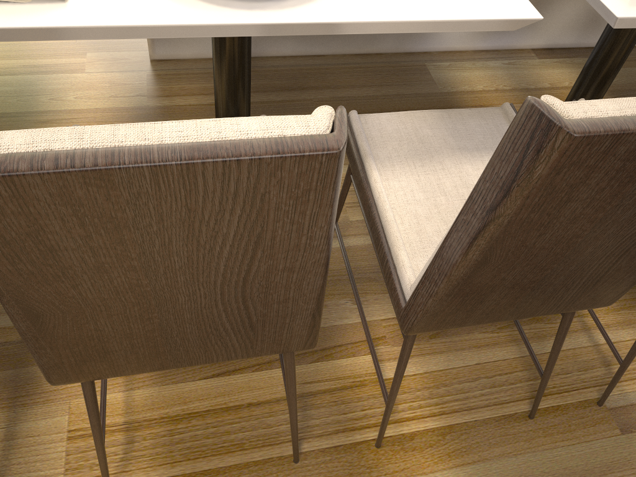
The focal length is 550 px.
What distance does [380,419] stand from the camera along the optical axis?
4.10ft

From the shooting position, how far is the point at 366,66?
215 cm

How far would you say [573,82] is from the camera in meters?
2.22

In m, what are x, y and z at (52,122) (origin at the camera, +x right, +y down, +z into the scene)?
(-0.85, -0.30, 1.76)

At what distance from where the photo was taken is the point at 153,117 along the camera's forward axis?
6.00ft

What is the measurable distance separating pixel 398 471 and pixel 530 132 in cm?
88

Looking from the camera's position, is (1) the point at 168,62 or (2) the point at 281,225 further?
(1) the point at 168,62

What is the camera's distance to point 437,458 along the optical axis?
121 centimetres

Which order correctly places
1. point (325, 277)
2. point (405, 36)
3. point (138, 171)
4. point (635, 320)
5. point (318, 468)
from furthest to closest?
point (405, 36) > point (635, 320) > point (318, 468) > point (325, 277) > point (138, 171)

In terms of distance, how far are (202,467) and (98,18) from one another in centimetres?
88

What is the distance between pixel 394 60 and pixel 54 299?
72.4 inches

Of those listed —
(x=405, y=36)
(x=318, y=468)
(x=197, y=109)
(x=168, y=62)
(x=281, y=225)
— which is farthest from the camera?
(x=405, y=36)

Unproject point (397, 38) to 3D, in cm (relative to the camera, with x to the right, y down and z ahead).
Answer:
(31, -70, 218)

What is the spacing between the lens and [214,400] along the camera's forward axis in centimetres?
124

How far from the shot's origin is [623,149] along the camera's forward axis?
1.88 ft

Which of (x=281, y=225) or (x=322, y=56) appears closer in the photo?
(x=281, y=225)

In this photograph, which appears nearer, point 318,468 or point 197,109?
point 318,468

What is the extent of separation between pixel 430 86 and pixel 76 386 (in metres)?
1.57

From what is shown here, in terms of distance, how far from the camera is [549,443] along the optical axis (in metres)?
1.25

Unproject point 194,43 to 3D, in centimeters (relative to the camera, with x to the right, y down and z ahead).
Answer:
(-45, -63, 202)

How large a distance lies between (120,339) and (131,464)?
56 cm

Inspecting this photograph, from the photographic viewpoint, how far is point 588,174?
603 mm

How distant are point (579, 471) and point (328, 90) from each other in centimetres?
141
